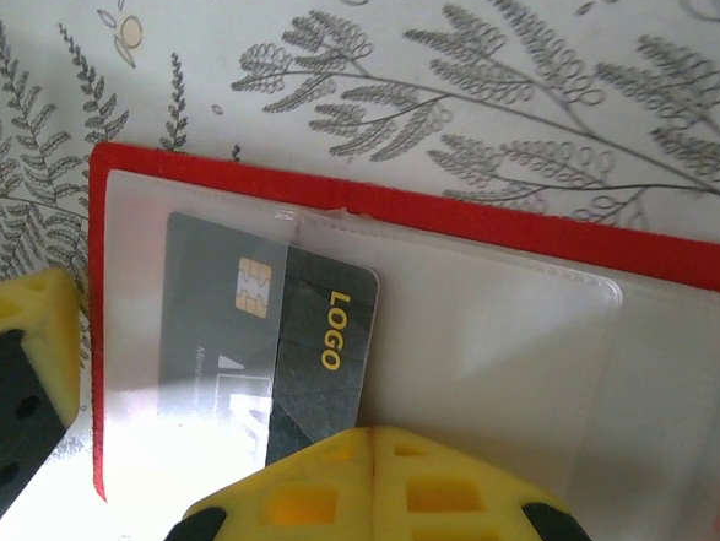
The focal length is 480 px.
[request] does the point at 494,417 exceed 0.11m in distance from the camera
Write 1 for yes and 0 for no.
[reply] 0
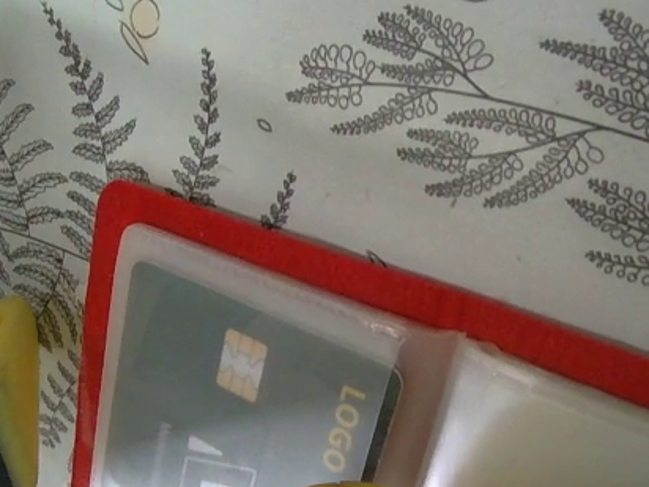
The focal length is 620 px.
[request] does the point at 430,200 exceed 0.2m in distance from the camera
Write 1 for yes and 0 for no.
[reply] 0
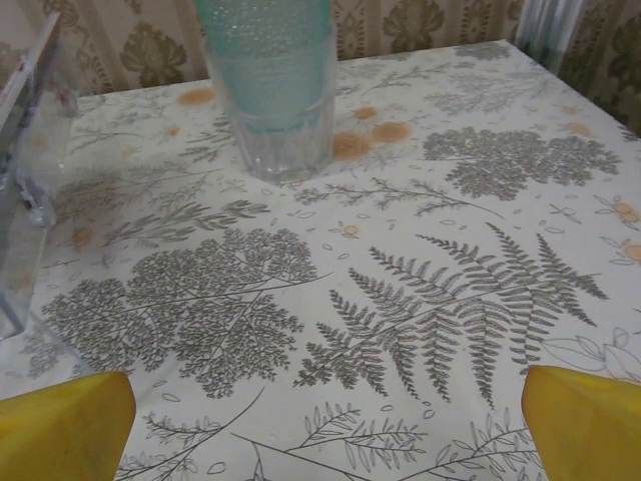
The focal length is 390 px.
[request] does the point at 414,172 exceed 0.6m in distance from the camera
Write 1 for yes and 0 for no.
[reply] 0
